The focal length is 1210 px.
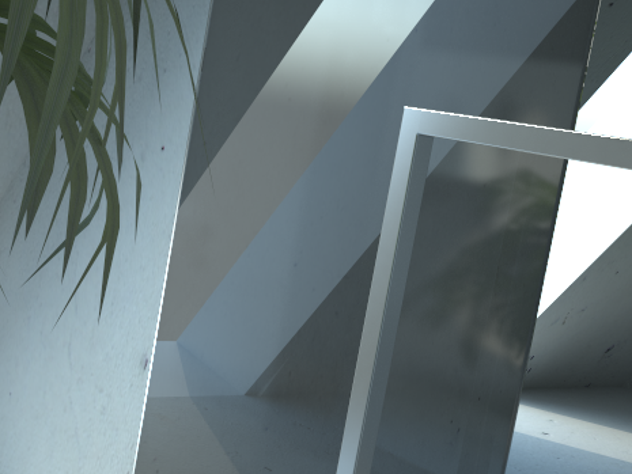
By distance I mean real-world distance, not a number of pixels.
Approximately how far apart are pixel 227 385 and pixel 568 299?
63 centimetres

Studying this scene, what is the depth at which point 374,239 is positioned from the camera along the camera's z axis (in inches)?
64.5

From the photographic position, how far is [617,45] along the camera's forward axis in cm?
138

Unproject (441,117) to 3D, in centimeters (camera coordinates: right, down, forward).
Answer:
(14, -14, 139)

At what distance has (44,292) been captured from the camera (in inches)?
89.1

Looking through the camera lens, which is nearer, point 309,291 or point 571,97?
point 571,97

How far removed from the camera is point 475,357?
1499mm

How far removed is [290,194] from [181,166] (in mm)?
276

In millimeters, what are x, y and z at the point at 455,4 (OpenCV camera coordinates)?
(178, -297, 1558)

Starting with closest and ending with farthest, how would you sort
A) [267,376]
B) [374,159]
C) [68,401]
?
1. [374,159]
2. [267,376]
3. [68,401]

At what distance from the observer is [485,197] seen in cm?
150

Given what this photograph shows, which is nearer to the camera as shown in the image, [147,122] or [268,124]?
[268,124]

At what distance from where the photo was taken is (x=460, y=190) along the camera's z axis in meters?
1.53

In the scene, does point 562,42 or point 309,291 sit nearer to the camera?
point 562,42

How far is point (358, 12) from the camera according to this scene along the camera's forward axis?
5.54 feet

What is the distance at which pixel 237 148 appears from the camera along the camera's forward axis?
1.86m

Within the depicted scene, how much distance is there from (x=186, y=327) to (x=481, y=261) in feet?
1.98

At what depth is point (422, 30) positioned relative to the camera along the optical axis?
1.60 metres

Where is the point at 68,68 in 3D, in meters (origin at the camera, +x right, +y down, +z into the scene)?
(-0.06, -0.04, 0.28)

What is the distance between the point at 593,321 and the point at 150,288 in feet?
2.83

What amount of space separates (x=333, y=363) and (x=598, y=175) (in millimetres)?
480

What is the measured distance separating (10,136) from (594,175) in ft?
4.20

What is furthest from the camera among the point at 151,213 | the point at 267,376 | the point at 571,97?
the point at 151,213
